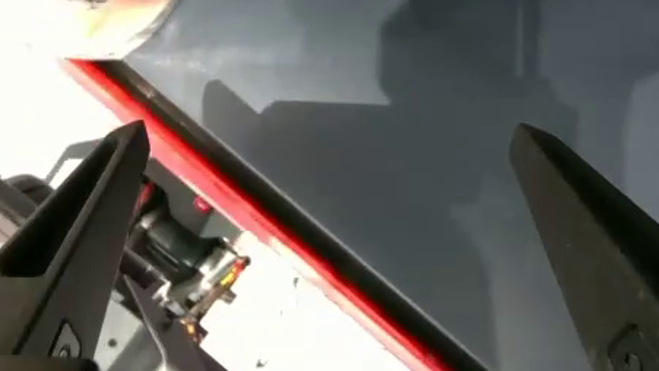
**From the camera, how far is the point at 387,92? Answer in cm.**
16.2

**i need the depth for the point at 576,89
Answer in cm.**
16.0

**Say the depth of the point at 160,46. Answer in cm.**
16.2

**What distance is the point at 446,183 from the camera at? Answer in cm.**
16.7

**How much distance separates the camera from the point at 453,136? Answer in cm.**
16.4

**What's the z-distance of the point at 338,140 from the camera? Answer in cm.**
16.6

